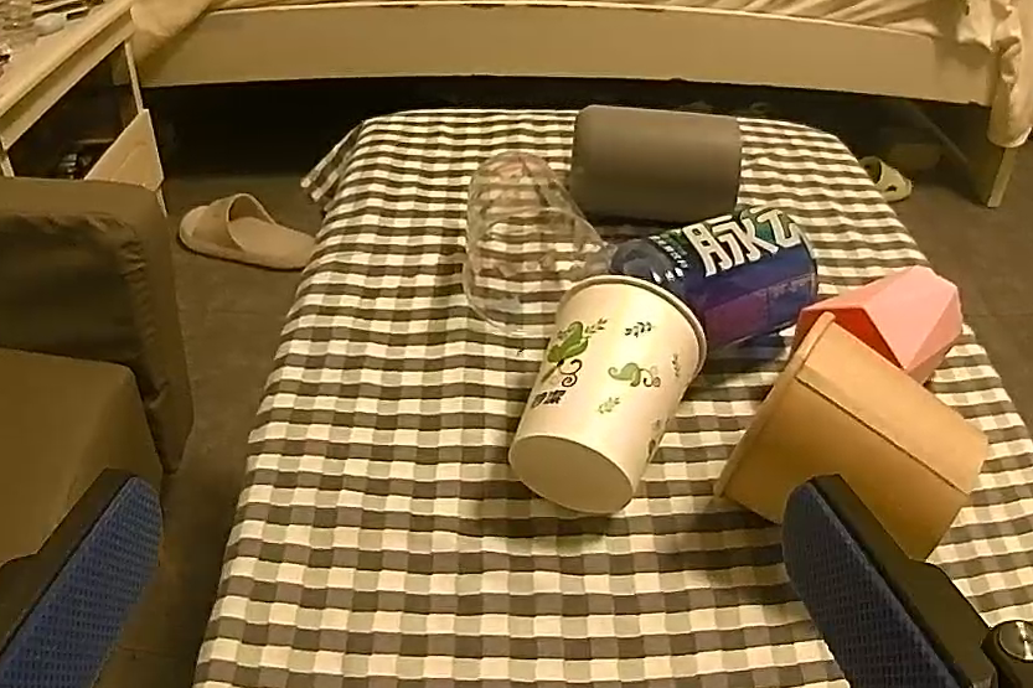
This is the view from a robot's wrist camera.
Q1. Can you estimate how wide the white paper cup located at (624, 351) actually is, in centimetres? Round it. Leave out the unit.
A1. 6

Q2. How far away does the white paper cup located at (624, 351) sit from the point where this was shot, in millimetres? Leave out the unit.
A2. 301

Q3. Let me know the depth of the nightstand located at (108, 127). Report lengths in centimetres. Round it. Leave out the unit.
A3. 125

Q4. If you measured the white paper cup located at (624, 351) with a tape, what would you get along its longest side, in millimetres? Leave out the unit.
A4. 100

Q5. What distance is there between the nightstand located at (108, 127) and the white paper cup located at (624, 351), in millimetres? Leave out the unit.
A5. 1214

